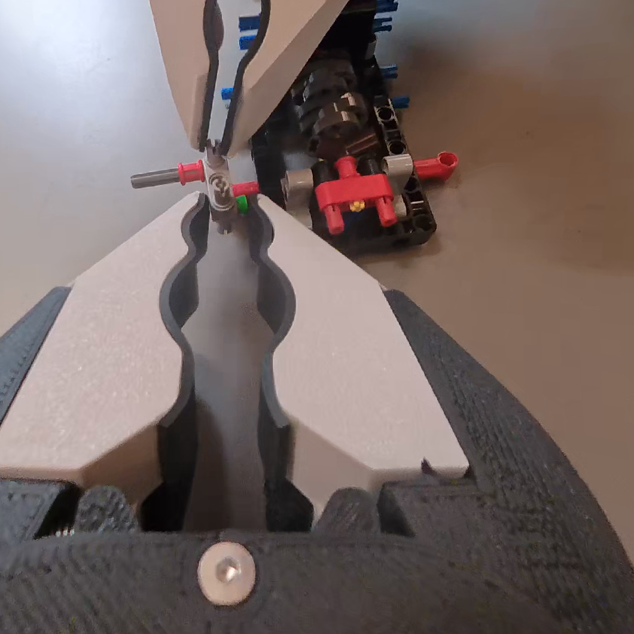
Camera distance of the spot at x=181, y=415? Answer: 73 millimetres.
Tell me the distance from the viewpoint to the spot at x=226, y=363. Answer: 157 millimetres.
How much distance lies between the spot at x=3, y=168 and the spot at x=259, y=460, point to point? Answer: 145 millimetres.
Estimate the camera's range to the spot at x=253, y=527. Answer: 146 millimetres.
